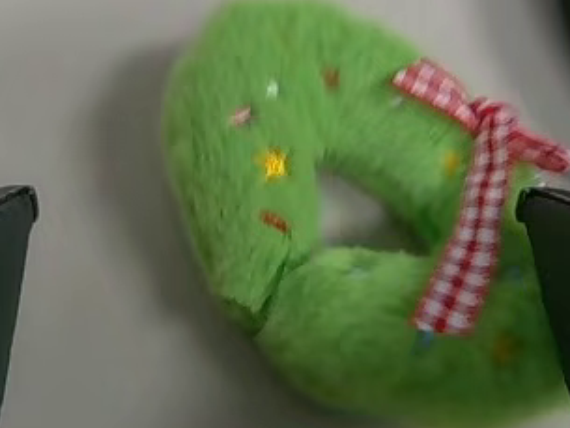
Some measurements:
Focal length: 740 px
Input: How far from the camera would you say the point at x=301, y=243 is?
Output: Roughly 10.9 centimeters.
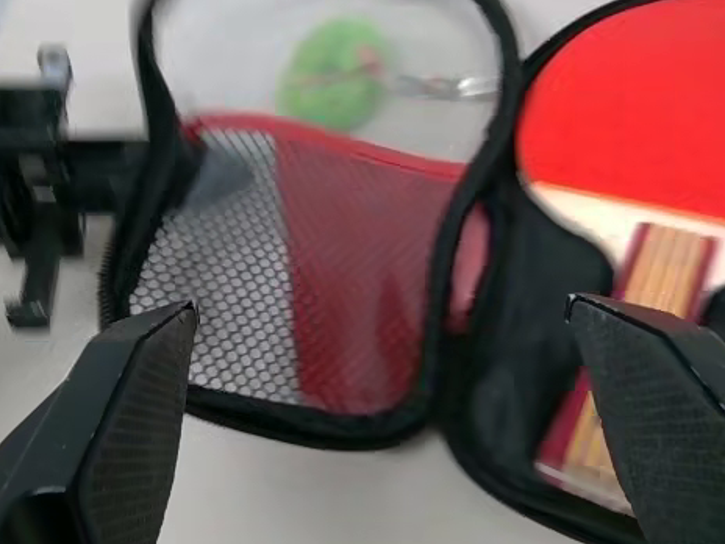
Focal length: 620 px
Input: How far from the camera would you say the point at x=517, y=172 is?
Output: Roughly 26.8 centimeters.
